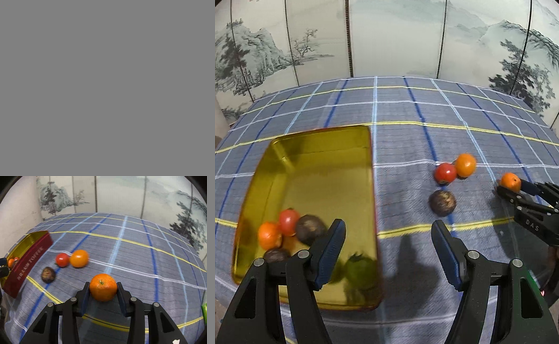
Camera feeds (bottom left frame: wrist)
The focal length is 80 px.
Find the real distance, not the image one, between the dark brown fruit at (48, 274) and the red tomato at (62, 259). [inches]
roughly 1.7 in
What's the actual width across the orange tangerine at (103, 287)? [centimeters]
roughly 3.6 cm
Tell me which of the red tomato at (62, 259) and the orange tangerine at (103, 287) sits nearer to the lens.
the orange tangerine
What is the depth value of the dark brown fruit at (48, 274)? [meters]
roughly 0.126 m
